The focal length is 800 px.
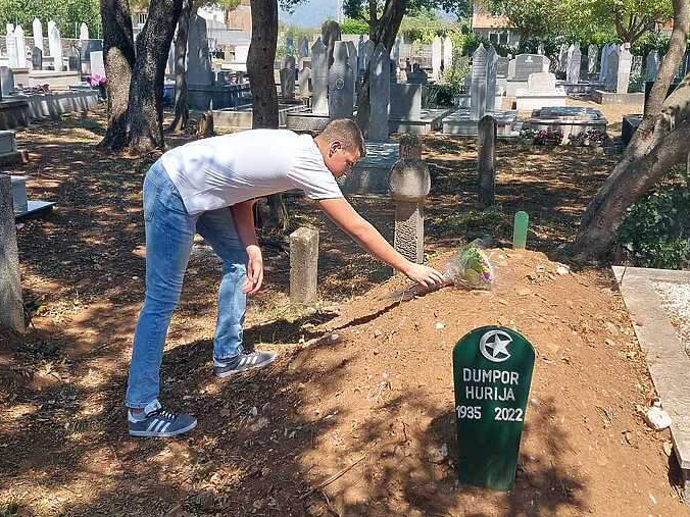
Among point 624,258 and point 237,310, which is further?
point 624,258

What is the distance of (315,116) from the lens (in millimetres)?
15982

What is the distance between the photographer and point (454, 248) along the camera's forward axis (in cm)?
797

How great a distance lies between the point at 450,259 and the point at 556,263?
1532 mm

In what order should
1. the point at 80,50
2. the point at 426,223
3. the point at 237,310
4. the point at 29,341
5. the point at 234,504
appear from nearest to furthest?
the point at 234,504 → the point at 237,310 → the point at 29,341 → the point at 426,223 → the point at 80,50

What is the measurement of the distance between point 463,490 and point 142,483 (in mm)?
1480

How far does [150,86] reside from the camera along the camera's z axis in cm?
1307

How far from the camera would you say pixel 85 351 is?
17.4 ft

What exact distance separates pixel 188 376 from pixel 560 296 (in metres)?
2.28

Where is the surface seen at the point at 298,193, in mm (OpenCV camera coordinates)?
(-623, -877, 10698)

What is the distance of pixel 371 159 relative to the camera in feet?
37.8

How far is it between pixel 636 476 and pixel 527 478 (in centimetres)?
54

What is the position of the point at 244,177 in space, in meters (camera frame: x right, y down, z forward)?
(-0.47, -0.37, 3.71)

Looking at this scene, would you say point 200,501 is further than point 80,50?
No

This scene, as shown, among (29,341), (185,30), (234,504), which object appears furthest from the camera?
(185,30)

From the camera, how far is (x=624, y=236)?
6.65 m

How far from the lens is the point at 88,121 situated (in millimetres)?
17583

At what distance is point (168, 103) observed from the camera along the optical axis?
70.6ft

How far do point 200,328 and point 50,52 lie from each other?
31.3 metres

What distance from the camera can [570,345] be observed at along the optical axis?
4050 mm

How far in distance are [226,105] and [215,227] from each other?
1705 centimetres

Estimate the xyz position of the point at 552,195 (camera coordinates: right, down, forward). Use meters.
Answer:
(2.88, -0.88, 11.01)

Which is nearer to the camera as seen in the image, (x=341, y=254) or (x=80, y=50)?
(x=341, y=254)
